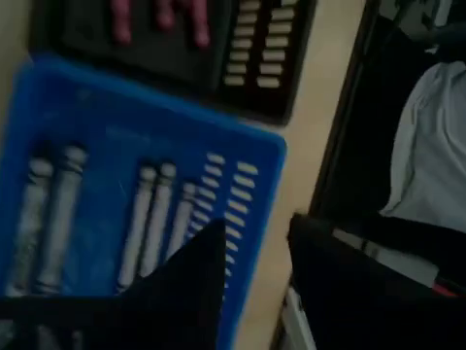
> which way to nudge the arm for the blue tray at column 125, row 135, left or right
left
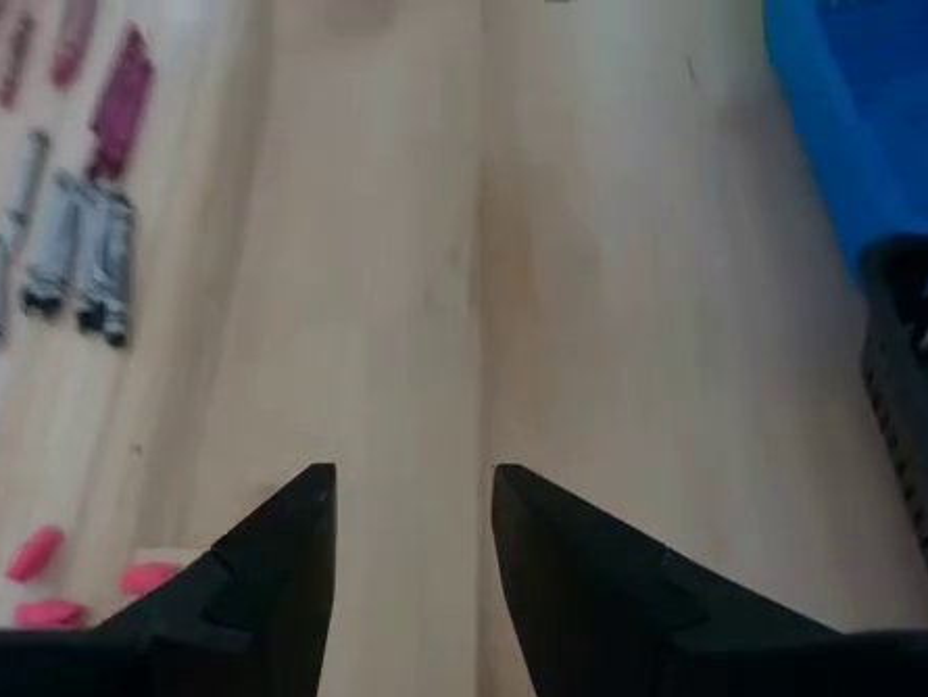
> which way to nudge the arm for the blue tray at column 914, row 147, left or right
right
